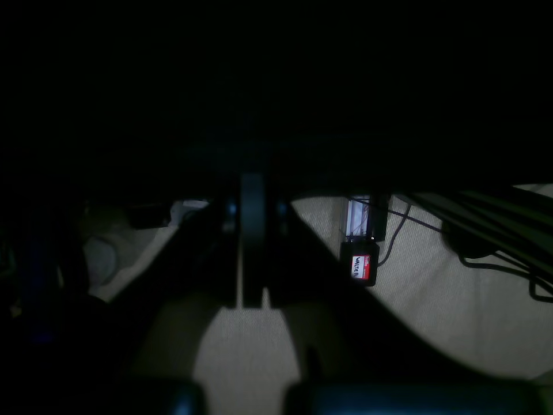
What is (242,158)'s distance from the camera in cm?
12.3

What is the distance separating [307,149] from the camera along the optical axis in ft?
0.410

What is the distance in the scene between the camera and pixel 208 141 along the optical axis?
4.72 inches

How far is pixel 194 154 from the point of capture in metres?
0.121

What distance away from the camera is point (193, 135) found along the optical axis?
11.8 centimetres

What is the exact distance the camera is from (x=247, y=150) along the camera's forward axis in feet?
0.402

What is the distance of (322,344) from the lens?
0.228 feet

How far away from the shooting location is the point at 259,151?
123 mm
